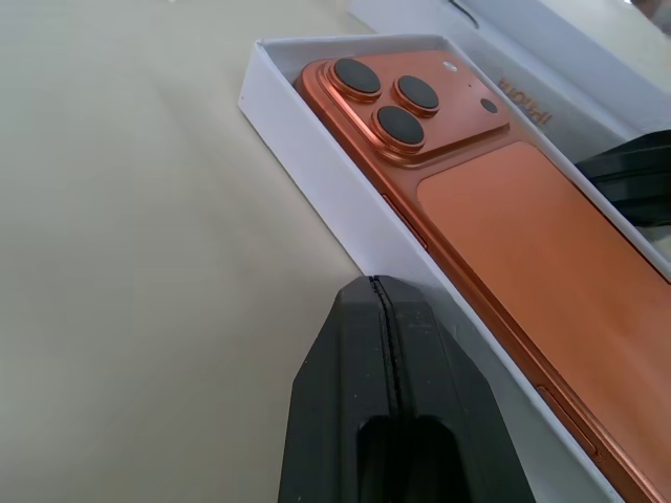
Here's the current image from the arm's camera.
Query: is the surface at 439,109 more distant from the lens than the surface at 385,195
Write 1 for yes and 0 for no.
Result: 1
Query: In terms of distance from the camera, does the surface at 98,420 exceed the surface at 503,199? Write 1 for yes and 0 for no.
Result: 0
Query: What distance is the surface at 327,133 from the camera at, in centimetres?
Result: It's 10.1 cm away.
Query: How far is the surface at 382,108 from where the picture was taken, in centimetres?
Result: 11.1 cm, roughly.
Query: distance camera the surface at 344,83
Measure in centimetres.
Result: It's about 10.9 cm away.
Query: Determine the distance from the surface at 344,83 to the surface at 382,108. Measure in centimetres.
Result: Looks like 1.2 cm.
